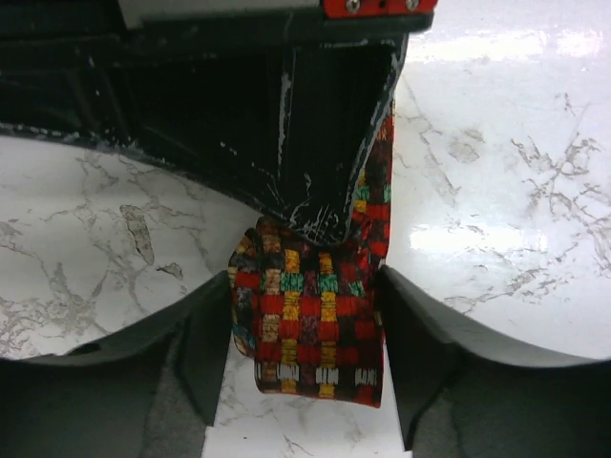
Q1. Can you tell if the point at <562, 42> is more than 180mm away from the camera?
A1. No

Q2. I need the actual distance from the point at <233, 193> to the point at <521, 162>, not the on-screen one. I need it in mm. Number only.
A2. 108

Q3. What depth would a depth sensor at the camera report for the point at <521, 162>? I need it in mm. Number only.
A3. 140

Q4. Which has more distance from the camera: the point at <522, 317> or the point at <233, 193>?
A4. point at <522, 317>

Q5. So how far away from us is the point at <147, 69> in this picture? I need it in mm. Number only.
A5. 74

Q6. Tell me the distance between the camera and the point at <547, 237>. I need it in mm. Number only.
A6. 145

